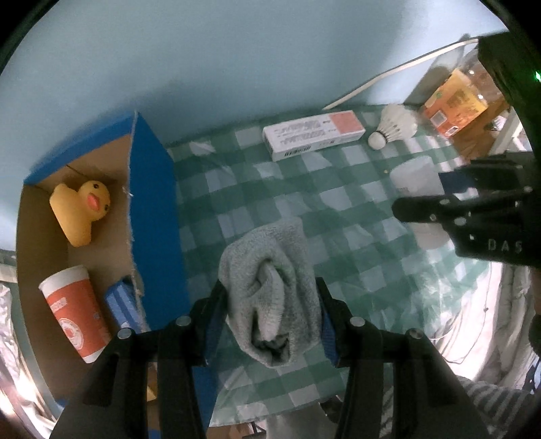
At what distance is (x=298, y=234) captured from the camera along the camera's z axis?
109 millimetres

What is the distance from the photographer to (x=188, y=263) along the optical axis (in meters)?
0.23

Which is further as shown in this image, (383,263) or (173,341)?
(383,263)

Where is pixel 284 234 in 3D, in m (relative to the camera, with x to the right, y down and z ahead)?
(0.008, 0.005, 0.108)

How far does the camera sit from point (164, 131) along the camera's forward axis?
0.739 feet

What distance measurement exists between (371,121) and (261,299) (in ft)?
1.06

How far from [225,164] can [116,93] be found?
16.4 centimetres

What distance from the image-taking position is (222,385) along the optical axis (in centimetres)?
19.6

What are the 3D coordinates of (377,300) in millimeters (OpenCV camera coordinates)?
(136, 95, 222)

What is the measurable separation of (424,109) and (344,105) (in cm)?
21.4

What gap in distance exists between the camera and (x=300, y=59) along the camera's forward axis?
19.4 cm

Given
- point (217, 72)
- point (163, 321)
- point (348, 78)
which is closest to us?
point (163, 321)

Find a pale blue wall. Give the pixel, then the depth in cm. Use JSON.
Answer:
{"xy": [237, 61], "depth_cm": 17.5}

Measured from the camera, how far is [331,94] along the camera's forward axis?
26.9 cm

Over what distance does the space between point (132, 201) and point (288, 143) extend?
0.19 metres

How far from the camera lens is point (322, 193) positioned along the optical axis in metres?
0.25

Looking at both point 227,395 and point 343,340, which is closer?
point 343,340

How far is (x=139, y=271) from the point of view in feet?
0.40
